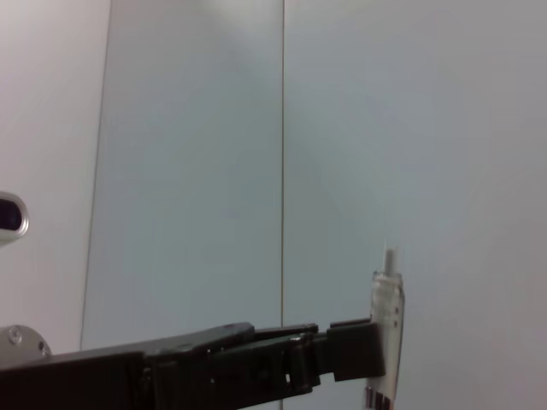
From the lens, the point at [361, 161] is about 536 millimeters away.
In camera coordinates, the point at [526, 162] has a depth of 432 millimeters.
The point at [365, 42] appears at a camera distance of 563 millimeters.
